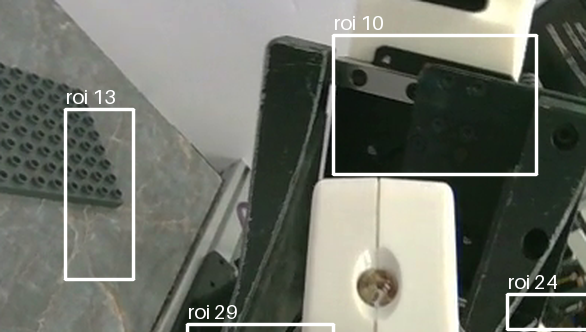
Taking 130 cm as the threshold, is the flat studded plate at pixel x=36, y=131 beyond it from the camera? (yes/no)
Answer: No
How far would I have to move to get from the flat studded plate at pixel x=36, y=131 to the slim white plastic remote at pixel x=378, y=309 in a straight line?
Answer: A string stretched from the flat studded plate at pixel x=36, y=131 to the slim white plastic remote at pixel x=378, y=309 would measure 54.5 cm.
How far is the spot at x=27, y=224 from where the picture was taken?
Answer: Looking through the camera, the spot at x=27, y=224 is about 51.9 cm away.
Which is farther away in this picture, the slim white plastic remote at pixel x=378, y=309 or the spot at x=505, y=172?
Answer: Depth comparison of the slim white plastic remote at pixel x=378, y=309 and the spot at x=505, y=172: the farther is the spot at x=505, y=172.
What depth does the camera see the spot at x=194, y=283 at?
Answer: The depth of the spot at x=194, y=283 is 62.7 cm.
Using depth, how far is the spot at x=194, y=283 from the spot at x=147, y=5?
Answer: As the crow flies, the spot at x=194, y=283 to the spot at x=147, y=5 is 34.7 cm.
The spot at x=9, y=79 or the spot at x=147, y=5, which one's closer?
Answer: Of the spot at x=147, y=5 and the spot at x=9, y=79, the camera is closer to the spot at x=9, y=79.
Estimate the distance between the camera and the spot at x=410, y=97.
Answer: Measured from the camera, the spot at x=410, y=97 is 21.6 cm away.
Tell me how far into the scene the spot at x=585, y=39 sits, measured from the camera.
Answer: Along the camera's viewing axis, the spot at x=585, y=39 is 25.0 cm out.
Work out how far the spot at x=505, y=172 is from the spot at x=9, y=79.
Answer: The spot at x=505, y=172 and the spot at x=9, y=79 are 50.0 cm apart.
